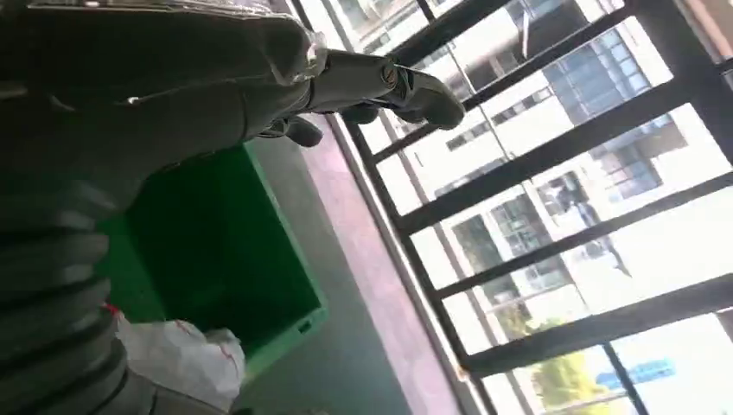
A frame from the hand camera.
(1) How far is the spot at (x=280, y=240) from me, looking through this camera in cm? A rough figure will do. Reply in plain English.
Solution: The camera depth at the spot at (x=280, y=240) is 43 centimeters.
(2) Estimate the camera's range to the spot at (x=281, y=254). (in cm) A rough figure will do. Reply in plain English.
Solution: The distance between the lens and the spot at (x=281, y=254) is 43 centimeters.
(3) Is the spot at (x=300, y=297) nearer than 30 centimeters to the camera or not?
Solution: no
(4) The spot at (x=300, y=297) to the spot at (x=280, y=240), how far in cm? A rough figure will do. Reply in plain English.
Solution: The direct distance between the spot at (x=300, y=297) and the spot at (x=280, y=240) works out to 7 centimeters.
